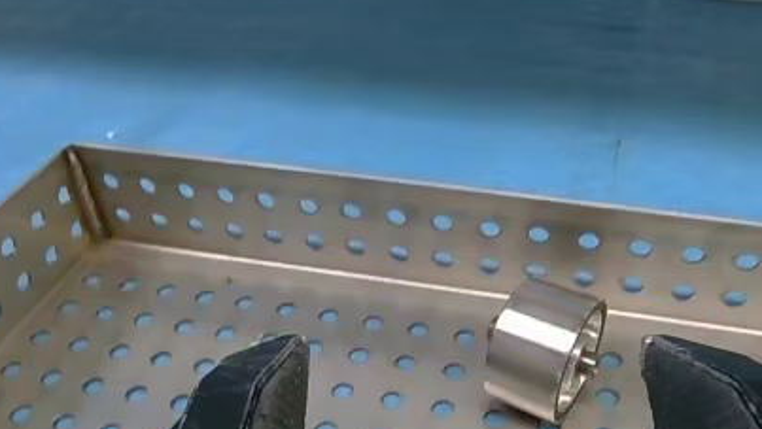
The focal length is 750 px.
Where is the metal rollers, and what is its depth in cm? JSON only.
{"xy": [545, 350], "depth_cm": 18.5}
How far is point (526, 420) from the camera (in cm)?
21.0
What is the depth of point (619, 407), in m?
0.212
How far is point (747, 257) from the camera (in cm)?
21.8
